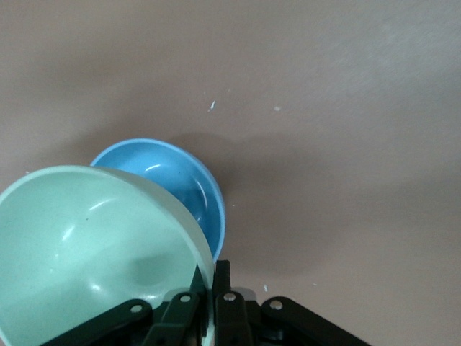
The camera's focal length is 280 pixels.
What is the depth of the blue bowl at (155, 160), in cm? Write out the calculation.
Real size ≈ 10.5 cm
Edge pixels: (119, 142), (224, 224)
Apparent size = √((224 − 119)² + (224 − 142)²) = 133 px
Depth = focal length × real size ÷ apparent size = 280 × 10.5 ÷ 133 = 22.1 cm
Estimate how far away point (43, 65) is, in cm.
27.6
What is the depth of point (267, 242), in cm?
25.5
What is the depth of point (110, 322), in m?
0.10
